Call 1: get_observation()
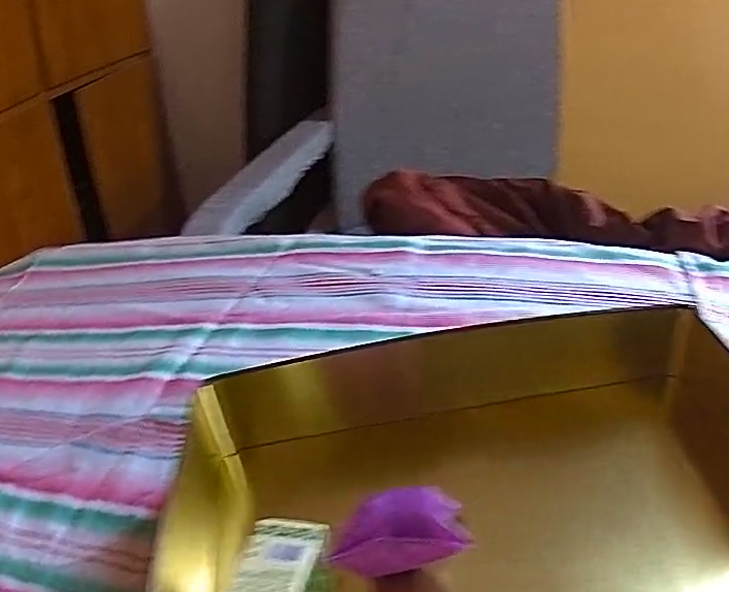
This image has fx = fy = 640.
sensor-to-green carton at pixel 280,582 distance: 22.7 centimeters
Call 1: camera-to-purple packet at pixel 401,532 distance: 23.6 centimeters
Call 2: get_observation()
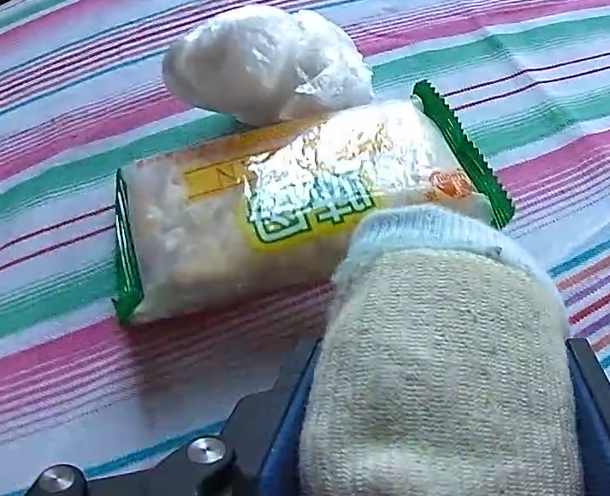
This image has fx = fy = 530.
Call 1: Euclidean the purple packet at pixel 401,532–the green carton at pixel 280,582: 5.2 centimeters
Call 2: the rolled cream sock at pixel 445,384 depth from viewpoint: 8.3 centimeters
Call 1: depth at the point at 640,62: 88.6 centimeters
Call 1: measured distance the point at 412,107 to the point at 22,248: 69.8 centimeters
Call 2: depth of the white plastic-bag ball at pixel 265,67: 14.7 centimeters
